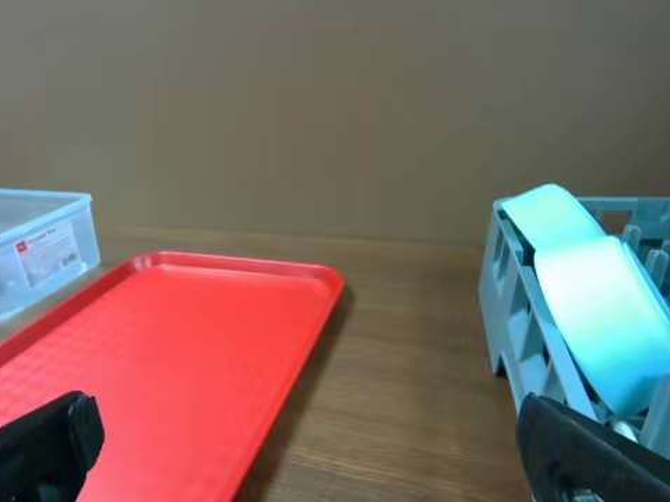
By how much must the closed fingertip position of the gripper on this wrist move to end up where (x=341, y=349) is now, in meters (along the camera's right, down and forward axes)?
(0.011, 0.057, 0.330)

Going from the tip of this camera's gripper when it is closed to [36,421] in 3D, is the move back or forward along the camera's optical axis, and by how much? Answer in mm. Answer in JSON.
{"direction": "back", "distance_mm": 23}

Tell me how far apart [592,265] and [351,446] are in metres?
0.199

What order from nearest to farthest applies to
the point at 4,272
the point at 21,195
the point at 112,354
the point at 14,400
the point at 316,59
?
the point at 14,400, the point at 112,354, the point at 4,272, the point at 316,59, the point at 21,195

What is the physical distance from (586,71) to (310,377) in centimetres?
43.9

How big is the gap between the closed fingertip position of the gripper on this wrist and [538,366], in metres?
0.240

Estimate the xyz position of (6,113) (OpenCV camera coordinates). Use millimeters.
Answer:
(-543, -227, 712)

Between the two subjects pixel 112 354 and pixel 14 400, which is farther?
pixel 112 354

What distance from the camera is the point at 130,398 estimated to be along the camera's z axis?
0.370m

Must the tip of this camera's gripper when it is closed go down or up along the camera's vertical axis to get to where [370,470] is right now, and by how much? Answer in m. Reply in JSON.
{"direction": "down", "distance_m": 0.112}

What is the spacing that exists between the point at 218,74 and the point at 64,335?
377mm

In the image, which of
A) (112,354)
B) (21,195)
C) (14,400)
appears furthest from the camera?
(21,195)

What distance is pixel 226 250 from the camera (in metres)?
0.639

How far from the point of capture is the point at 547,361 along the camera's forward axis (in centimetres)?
28.4

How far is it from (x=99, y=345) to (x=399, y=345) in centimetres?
29.6

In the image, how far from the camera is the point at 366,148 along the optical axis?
0.597 meters

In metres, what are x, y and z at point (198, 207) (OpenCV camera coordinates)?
(-0.214, -0.069, 0.699)

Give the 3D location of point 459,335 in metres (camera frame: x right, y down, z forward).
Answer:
(0.119, 0.081, 0.439)

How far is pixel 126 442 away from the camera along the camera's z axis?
1.075ft

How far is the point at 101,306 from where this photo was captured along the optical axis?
20.09 inches

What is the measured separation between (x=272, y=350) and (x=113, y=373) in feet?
0.479

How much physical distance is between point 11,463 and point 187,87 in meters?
0.629

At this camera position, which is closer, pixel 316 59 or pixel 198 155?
pixel 316 59

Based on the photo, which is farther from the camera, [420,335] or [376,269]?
[376,269]

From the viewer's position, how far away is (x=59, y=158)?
0.725m

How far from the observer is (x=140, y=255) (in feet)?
1.958

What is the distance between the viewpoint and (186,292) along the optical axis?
1.736ft
